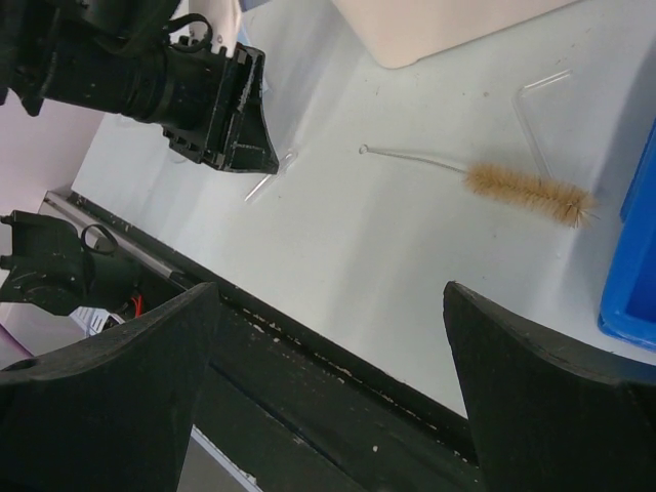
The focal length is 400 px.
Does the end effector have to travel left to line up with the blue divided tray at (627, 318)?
no
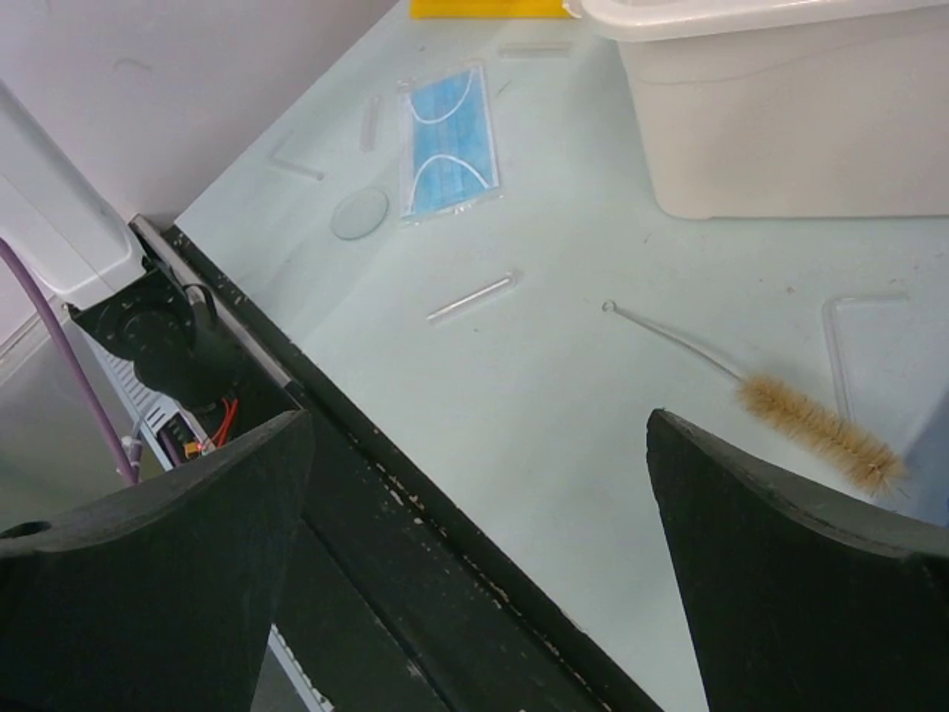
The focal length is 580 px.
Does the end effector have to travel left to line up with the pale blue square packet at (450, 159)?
yes
